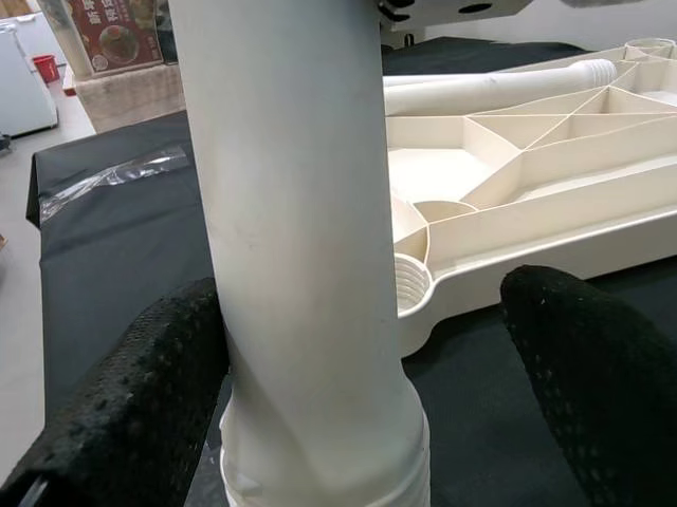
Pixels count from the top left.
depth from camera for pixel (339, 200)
7.4 centimetres

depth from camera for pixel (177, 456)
6.7 centimetres

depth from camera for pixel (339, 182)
7.4 centimetres

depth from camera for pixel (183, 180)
45.4 centimetres

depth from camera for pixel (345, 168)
7.3 centimetres

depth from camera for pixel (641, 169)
32.4 centimetres

